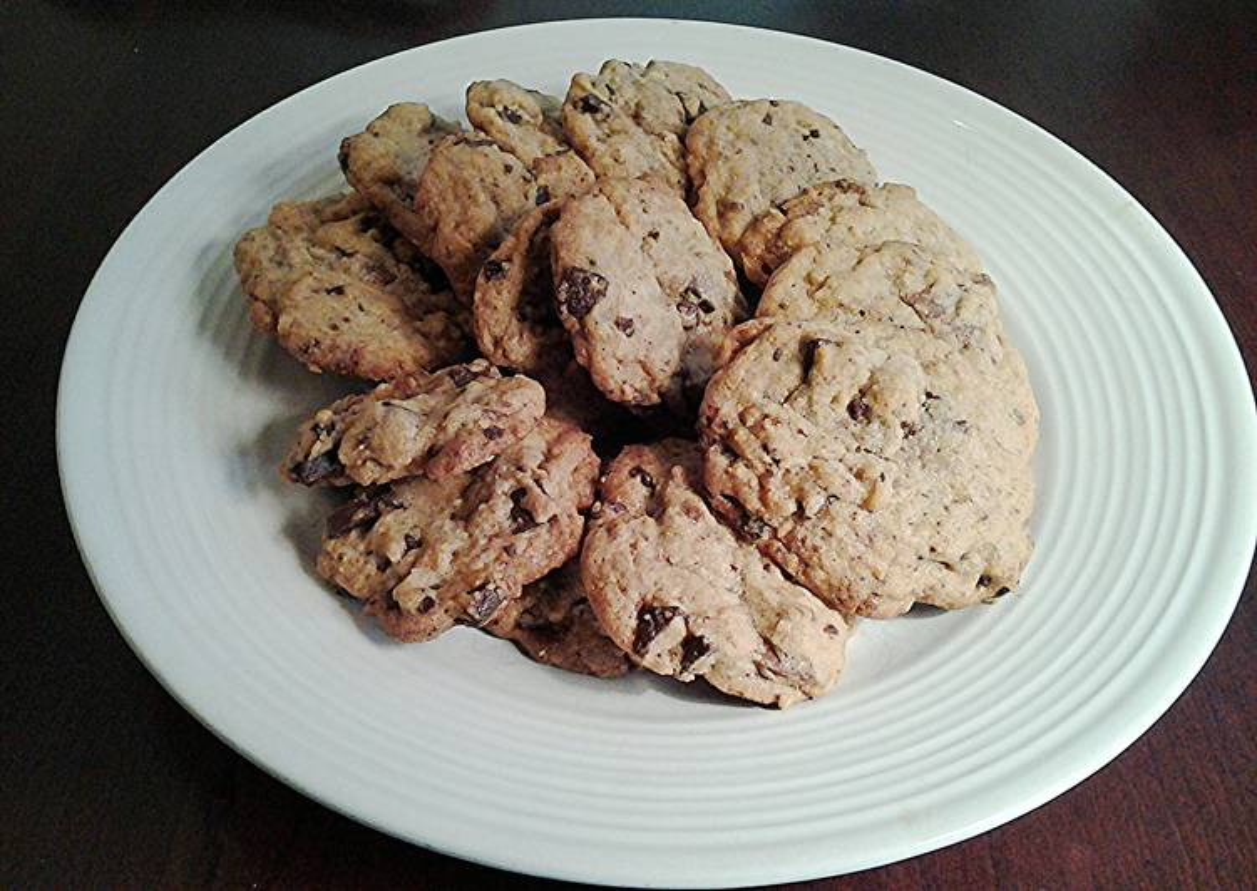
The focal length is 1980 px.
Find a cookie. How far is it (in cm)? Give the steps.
Position in the image: (874, 463)
Edge pixels: (710, 389), (1025, 526)
Apparent size = sqrt((1025 - 710)**2 + (526 - 389)**2) = 344 px
Real size ~ 7.2 cm
Depth = focal length * real size / apparent size = 1980 * 7.2 / 344 = 41.4 cm
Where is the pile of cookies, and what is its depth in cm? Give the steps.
Position in the image: (645, 382)
Edge pixels: (236, 262), (1026, 489)
Apparent size = sqrt((1026 - 236)**2 + (489 - 262)**2) = 822 px
Real size ~ 17.8 cm
Depth = focal length * real size / apparent size = 1980 * 17.8 / 822 = 42.9 cm
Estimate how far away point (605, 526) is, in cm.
41.1
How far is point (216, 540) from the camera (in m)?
0.430
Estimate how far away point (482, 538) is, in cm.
41.3
